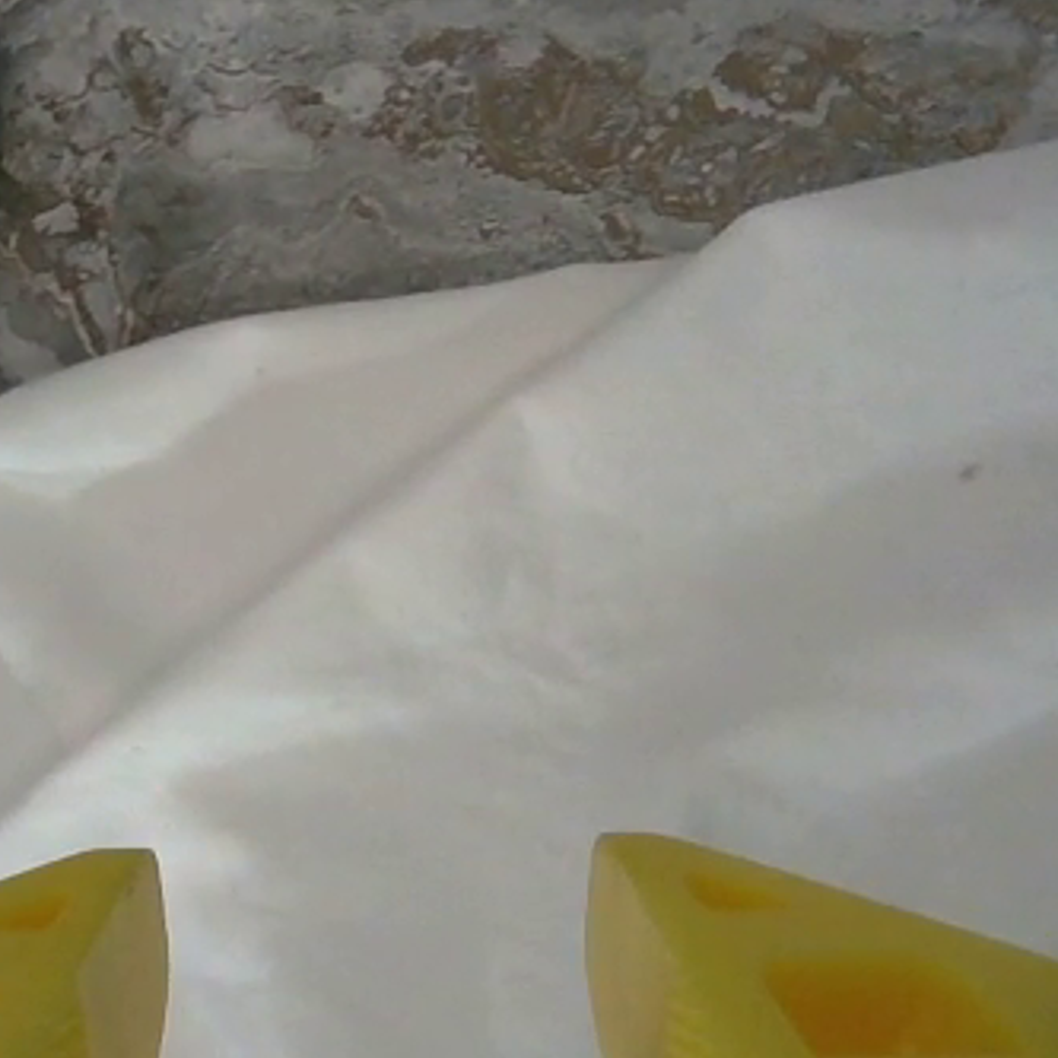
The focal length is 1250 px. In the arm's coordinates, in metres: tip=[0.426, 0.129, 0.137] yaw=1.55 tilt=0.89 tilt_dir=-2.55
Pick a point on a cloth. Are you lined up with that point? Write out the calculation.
Cloth: pixel (900, 548)
Where the gripper would land if lowered vertically: (830, 816)
Gap right in the picture ≈ 0.014 m
Gap up in the picture ≈ 0.039 m
Picture right, in the arm's axes = (cos(yaw), sin(yaw)) = (cos(1.55), sin(1.55)) = (0.021, 1.000)
Picture up, in the arm's axes = (-sin(yaw), cos(yaw)) = (-1.000, 0.021)
Move = gap right × picture right + gap up × picture up = 0.014 × (0.021, 1.000) + 0.039 × (-1.000, 0.021) = (-0.039, 0.015) m
New position = tip + move = (0.426, 0.129) + (-0.039, 0.015) = (0.387, 0.144) m
Length of the move = √((-0.039)² + 0.015²) = 0.042 m
Lined up (within 0.02 m)? 0.042 ≥ 0.02, so no
